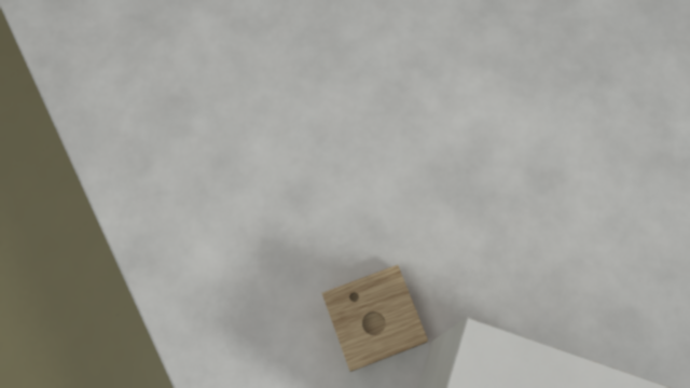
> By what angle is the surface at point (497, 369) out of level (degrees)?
0
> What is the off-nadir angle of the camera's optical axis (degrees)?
16
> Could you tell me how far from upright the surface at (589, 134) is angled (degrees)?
90
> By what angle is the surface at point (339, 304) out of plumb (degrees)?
90
